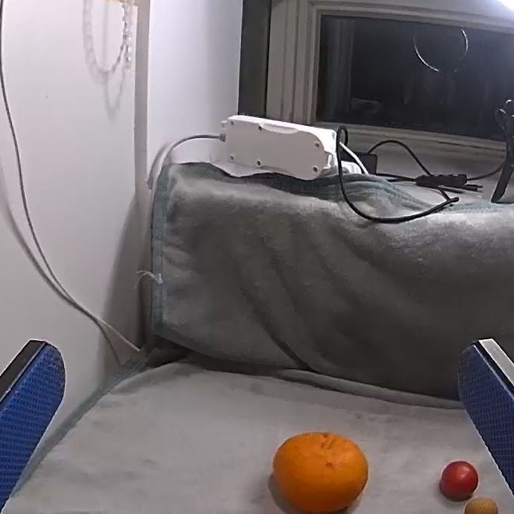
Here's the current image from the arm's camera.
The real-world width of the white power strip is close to 5.4 cm.
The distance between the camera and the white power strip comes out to 50.1 cm.
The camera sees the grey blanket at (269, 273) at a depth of 47.7 cm.
